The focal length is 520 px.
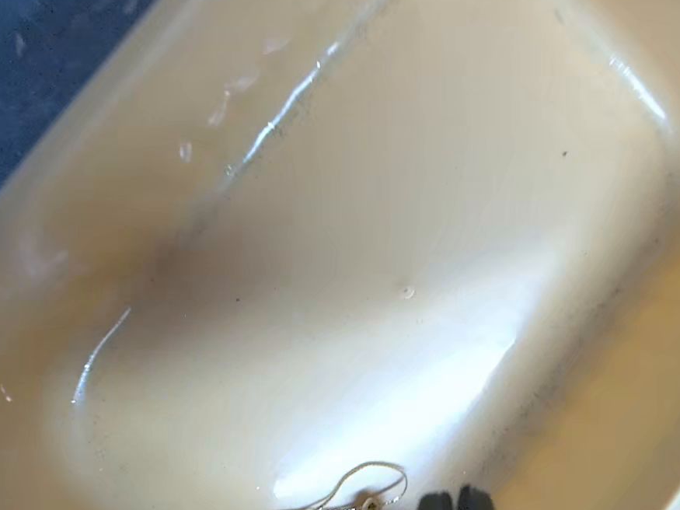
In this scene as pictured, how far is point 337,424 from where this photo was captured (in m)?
0.18

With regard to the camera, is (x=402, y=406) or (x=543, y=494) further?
(x=402, y=406)

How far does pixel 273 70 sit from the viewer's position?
6.87 inches

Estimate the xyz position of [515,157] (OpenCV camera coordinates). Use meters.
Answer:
(0.062, -0.032, 0.176)

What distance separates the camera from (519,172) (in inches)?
6.93

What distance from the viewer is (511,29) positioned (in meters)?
0.17

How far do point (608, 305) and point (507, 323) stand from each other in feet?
0.13

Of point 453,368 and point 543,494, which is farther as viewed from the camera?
point 453,368

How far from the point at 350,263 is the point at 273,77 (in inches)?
2.37

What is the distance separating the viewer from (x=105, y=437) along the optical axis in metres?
0.18

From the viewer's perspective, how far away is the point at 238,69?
0.17 metres

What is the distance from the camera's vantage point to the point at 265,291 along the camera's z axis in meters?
0.18

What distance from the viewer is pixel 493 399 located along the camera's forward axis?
17.9 cm

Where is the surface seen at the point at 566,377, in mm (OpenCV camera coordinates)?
(83, 42, 177)

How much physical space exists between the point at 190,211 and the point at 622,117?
15.1cm

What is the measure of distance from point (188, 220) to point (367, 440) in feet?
0.29

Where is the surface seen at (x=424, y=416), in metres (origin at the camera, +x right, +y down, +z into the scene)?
(0.031, 0.053, 0.179)

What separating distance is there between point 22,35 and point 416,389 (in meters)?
0.16

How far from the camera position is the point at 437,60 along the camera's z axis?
175 millimetres

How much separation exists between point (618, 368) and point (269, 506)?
0.13m
